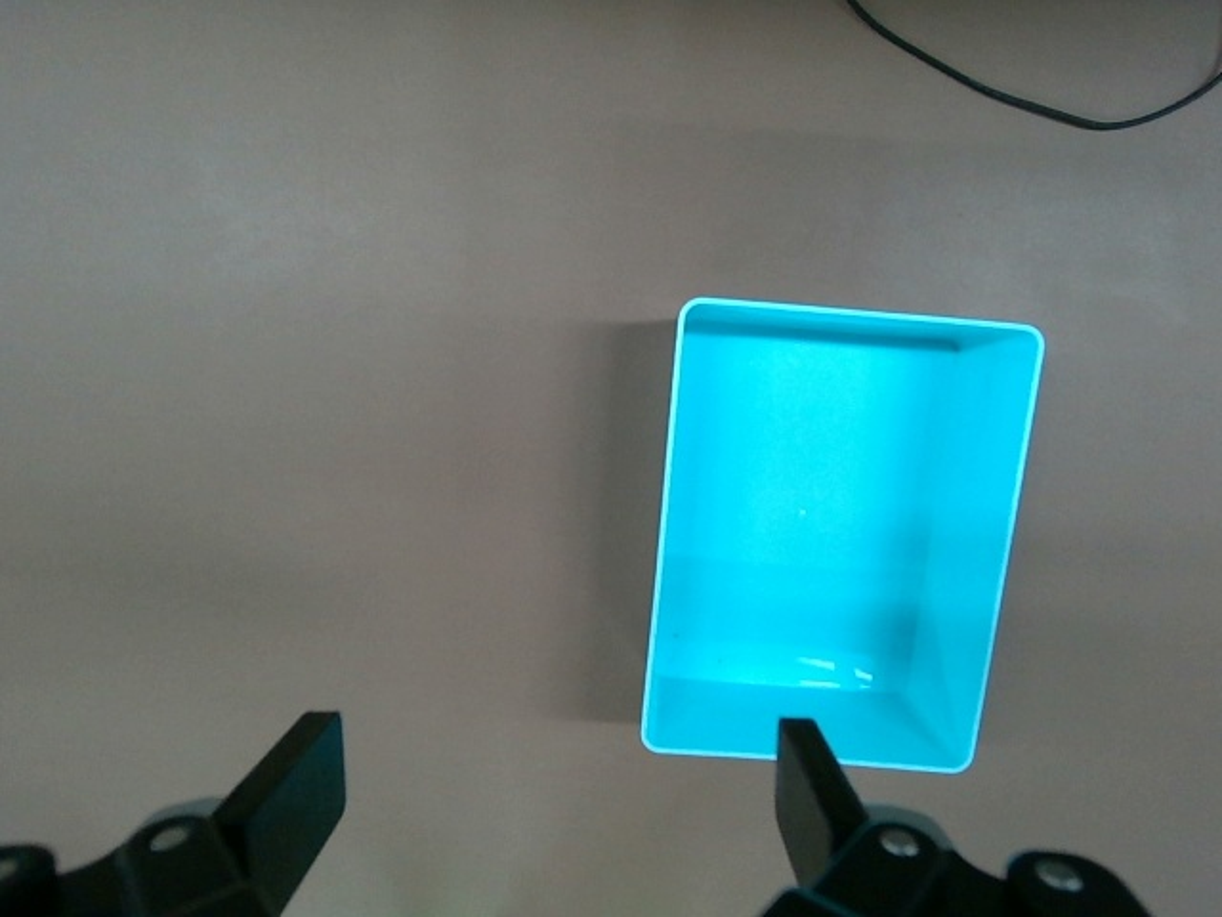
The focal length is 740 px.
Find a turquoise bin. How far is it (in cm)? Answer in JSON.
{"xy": [846, 447], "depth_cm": 56.2}
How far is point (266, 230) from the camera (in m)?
0.54
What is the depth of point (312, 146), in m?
0.53
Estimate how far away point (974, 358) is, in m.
0.53
